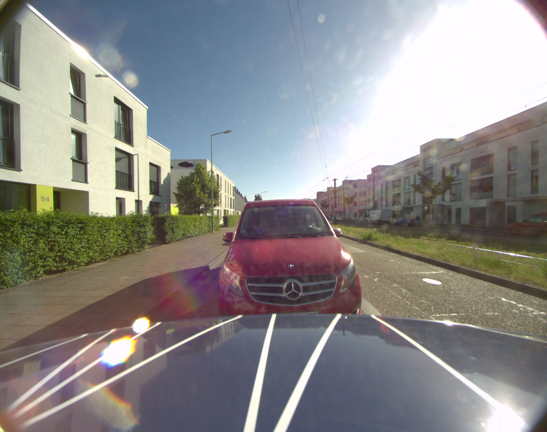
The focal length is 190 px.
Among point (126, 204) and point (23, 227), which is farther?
point (126, 204)

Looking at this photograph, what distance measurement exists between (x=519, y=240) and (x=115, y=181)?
80.6ft

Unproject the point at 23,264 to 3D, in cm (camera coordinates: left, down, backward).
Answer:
(530, 97, -405)

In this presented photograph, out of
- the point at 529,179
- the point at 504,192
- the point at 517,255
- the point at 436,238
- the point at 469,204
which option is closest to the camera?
the point at 517,255

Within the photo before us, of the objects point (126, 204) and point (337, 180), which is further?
point (337, 180)

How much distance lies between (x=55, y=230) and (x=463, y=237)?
20112 millimetres

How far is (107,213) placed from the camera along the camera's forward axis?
1027cm

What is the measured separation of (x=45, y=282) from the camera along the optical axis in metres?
4.65

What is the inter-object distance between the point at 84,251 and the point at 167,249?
142 inches

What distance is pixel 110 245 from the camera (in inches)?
240

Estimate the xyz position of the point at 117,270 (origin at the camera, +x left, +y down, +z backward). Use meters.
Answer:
(4.53, 1.51, -5.53)

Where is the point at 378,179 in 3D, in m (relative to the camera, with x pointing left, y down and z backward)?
(-24.44, -9.11, -45.26)

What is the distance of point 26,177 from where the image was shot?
22.7 ft

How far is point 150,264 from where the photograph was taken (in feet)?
20.6

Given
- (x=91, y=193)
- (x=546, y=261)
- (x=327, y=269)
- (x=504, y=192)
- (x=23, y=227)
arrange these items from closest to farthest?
(x=327, y=269) → (x=23, y=227) → (x=546, y=261) → (x=91, y=193) → (x=504, y=192)

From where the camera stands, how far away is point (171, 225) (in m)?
9.94

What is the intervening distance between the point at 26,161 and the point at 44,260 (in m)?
5.32

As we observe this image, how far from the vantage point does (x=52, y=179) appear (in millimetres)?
7746

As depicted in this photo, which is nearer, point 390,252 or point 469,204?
point 390,252

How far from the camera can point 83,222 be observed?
5.32m

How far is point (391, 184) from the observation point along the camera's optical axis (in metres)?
40.5

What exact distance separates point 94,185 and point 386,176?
4732 centimetres

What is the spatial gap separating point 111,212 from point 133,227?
510 cm
